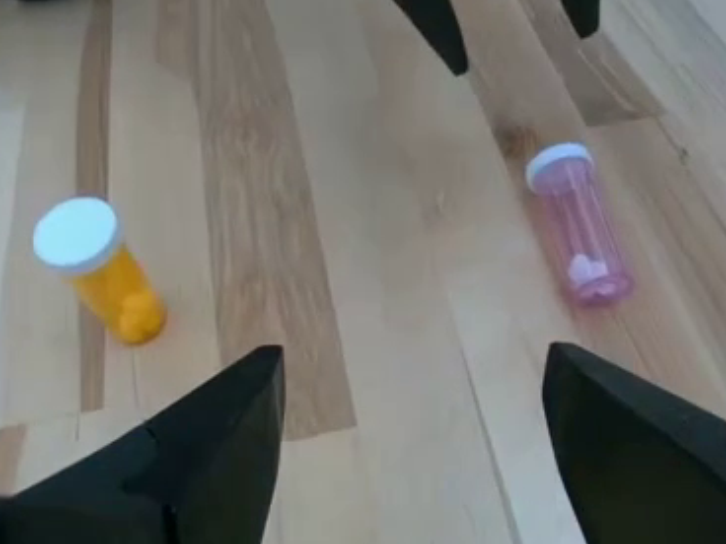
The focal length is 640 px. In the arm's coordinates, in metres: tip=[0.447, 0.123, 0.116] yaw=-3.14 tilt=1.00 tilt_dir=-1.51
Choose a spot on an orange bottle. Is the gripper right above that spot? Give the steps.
Orange bottle: at (105, 271)
Spot straight below the gripper: (426, 539)
Error right in the picture ≈ -0.099 m
Error up in the picture ≈ 0.070 m
Picture right, in the arm's axes = (cos(yaw), sin(yaw)) = (cos(-3.14), sin(-3.14)) = (-1.000, -0.002)
Picture up, in the arm's axes = (-sin(yaw), cos(yaw)) = (0.002, -1.000)
Move = error right · picture right + error up · picture up = -0.099 · (-1.000, -0.002) + 0.070 · (0.002, -1.000) = (0.099, -0.070) m
Goal = tip + move = (0.447, 0.123) + (0.099, -0.070) = (0.546, 0.053) m
Distance to move = √(0.099² + (-0.070)²) = 0.121 m
Lined up (within 0.02 m)? 0.121 ≥ 0.02, so no
